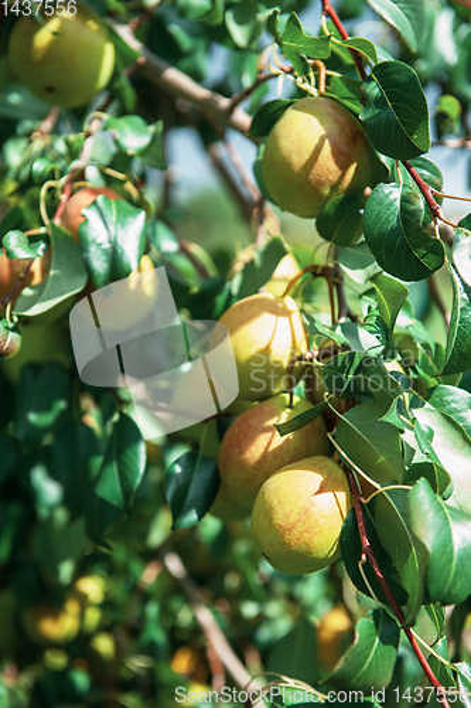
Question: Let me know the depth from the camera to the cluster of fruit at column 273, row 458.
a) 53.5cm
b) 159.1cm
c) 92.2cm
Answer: a)

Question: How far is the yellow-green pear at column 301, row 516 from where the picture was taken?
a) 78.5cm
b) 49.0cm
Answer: b)

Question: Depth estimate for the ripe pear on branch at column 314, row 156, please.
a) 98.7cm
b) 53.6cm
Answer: b)

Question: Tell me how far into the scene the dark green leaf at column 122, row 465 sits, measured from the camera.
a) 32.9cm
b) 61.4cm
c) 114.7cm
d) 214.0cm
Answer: b)

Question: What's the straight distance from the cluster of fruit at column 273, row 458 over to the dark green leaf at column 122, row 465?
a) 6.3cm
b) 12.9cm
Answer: b)

